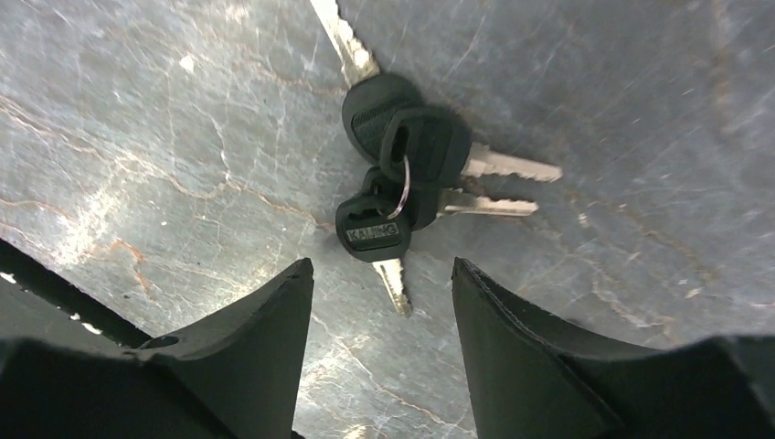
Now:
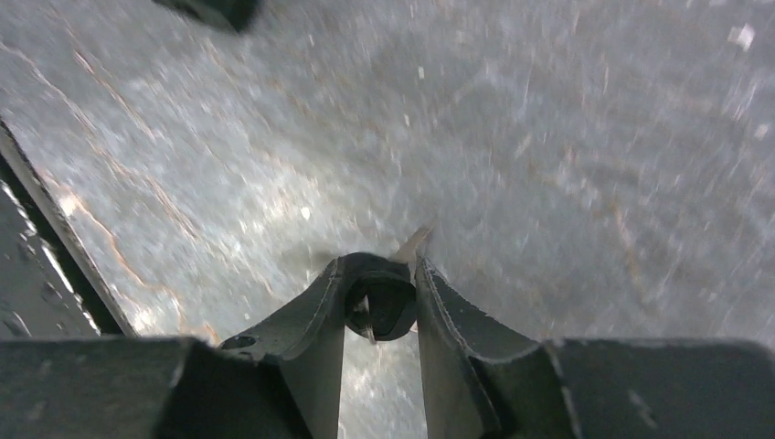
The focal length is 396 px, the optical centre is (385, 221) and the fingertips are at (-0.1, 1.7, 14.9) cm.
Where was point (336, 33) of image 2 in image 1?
out of view
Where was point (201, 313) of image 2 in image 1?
[108, 228]
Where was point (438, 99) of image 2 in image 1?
out of view
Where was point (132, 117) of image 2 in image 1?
out of view
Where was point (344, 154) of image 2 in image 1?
out of view
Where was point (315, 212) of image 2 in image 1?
[203, 61]
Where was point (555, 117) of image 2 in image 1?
out of view
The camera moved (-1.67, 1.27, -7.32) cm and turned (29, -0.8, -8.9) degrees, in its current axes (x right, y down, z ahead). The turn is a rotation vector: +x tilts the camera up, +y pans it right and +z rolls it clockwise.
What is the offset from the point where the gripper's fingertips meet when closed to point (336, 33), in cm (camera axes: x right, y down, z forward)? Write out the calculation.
In image 1: out of view, so can't triangulate
Estimated depth: about 21.5 cm
Right of the camera = (x - centre x) * depth / focal length = (336 - 385) * 21.5 / 396 = -2.7 cm
Down from the camera = (y - centre y) * depth / focal length = (33 - 221) * 21.5 / 396 = -10.2 cm
Offset = (right, down, depth) - fingertips = (-2.7, -10.2, 21.5) - (-0.1, 1.7, 14.9) = (-2.6, -11.9, 6.6) cm
Would the fingertips close on that exact spot? no
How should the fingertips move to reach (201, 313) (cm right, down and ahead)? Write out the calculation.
In image 1: (108, 228)
Lens distortion: small
Corrected for the turn = (108, 228) rotated by (-29, 0.8, 8.9) degrees = (70, 396)
Parallax in x = 70 - 201 = -131 px
Pixels from centre = 70 - 385 = -315 px
Depth = (focal length * move right - pixels from centre * move ahead) / parallax = (396 * (-1.67) - (-315) * (-7.32)) / (-131) = (-661.32 - 2305.8) / (-131) = -2967.12 / (-131) = 22.6 cm
Right of the camera = (x - centre x) * depth / focal length = (201 - 385) * 22.6 / 396 = -10.5 cm
Down from the camera = (y - centre y) * depth / focal length = (313 - 221) * 22.6 / 396 = 5.3 cm
Offset = (right, down, depth) - fingertips = (-10.5, 5.3, 22.6) - (-0.1, 1.7, 14.9) = (-10.4, 3.6, 7.7) cm
Would the fingertips close on that exact spot? no
